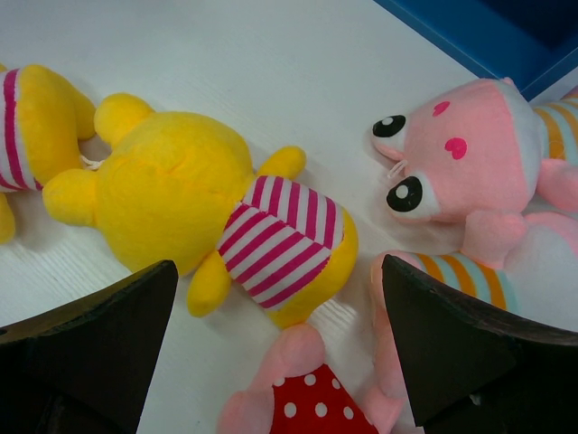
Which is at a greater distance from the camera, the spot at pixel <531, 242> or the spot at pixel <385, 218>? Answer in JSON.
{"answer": "spot at pixel <385, 218>"}
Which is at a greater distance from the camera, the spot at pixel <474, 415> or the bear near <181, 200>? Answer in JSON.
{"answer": "bear near <181, 200>"}
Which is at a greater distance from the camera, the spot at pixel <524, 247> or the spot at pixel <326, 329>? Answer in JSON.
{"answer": "spot at pixel <326, 329>"}
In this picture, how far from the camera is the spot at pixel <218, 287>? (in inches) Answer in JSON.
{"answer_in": 9.0}
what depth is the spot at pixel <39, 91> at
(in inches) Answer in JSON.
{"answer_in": 8.9}
